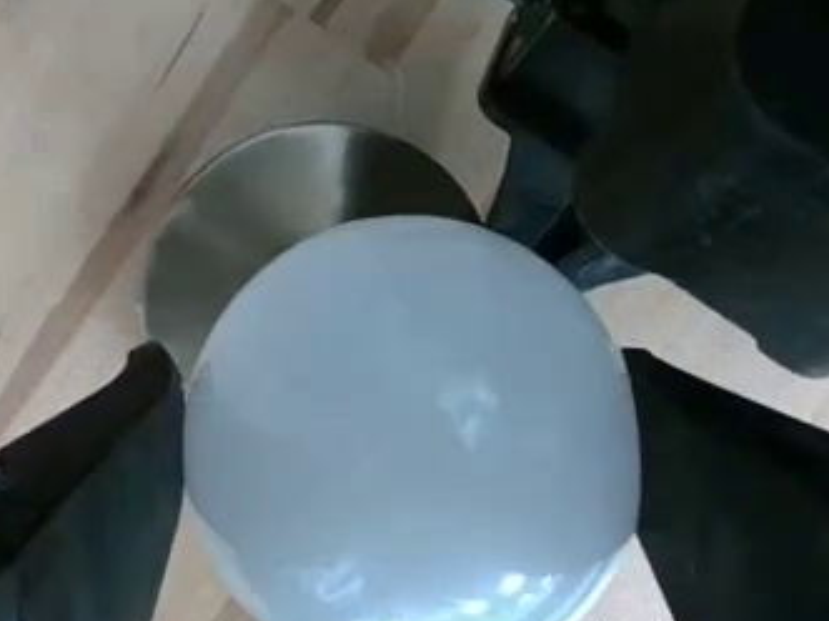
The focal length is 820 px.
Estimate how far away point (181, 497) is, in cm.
10.0
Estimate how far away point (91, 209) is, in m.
0.227
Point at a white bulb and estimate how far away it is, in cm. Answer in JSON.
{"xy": [414, 434], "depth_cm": 9.1}
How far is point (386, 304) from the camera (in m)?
0.096
